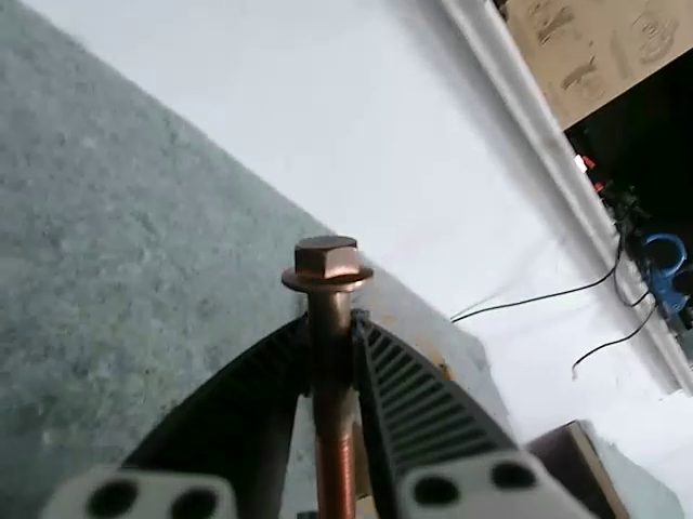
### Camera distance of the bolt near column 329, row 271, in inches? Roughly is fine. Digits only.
4

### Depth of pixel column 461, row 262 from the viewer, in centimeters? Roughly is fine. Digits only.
72

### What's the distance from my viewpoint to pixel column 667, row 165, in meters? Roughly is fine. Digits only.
0.72

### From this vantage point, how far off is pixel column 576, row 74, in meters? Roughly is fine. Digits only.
0.53

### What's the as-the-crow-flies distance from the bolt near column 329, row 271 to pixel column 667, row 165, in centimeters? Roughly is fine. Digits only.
78

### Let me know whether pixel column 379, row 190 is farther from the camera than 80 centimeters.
No

